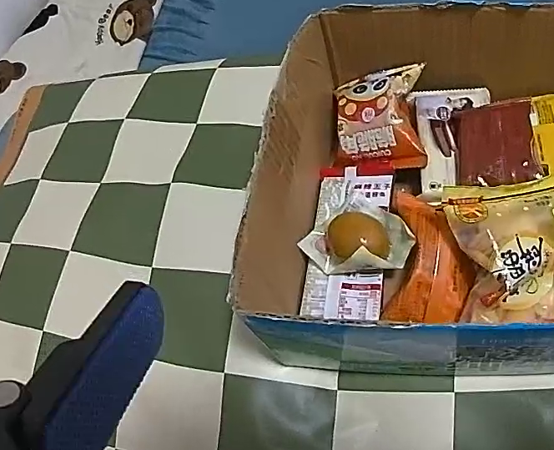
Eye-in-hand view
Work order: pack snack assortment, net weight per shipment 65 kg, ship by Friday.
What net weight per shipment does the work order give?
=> 65 kg
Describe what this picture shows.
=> An open box of packaged snacks, with a brown egg-shaped item in a clear wrapper among them, sits on a green-and-cream checked surface, with a dark blue gripper finger at the lower left.
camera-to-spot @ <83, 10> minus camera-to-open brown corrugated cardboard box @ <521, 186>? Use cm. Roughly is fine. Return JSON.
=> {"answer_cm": 82}
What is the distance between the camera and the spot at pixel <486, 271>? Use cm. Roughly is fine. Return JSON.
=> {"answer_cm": 29}
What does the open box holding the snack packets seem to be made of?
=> It seems to be made of corrugated cardboard.
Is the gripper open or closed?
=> It looks open, though only one finger shows.
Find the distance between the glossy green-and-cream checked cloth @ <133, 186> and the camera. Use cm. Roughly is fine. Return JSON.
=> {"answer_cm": 44}
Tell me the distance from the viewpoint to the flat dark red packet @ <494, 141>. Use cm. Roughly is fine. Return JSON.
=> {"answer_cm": 33}
